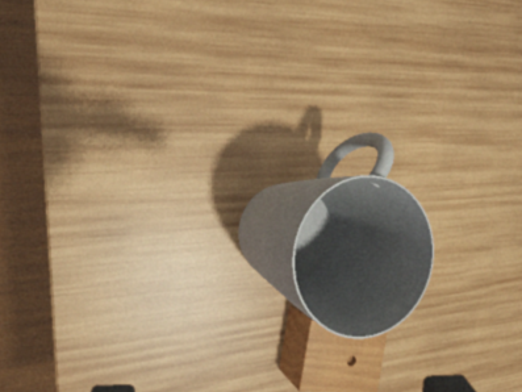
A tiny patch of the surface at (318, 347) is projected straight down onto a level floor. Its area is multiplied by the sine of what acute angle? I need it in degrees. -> 90
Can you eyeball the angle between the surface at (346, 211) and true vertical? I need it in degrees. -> 4
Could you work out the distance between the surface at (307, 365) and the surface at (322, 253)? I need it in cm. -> 9
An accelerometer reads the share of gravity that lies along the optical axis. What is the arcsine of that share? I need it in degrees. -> 69
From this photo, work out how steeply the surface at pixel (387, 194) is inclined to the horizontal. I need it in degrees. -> 88
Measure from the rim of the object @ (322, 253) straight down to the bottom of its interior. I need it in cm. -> 11
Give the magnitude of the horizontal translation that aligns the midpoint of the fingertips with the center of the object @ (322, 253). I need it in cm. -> 10
